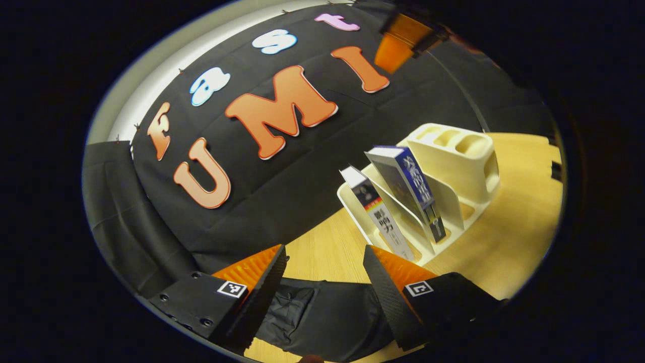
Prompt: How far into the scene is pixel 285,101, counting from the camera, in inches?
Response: About 15.8 in.

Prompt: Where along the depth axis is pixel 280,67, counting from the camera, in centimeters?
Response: About 34.8 cm.

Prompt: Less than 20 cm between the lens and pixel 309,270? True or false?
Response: False.

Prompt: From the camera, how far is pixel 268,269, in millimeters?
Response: About 93 mm.

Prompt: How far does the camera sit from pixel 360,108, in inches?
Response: About 17.3 in.

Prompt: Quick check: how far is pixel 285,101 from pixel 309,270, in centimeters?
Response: About 55.2 cm.

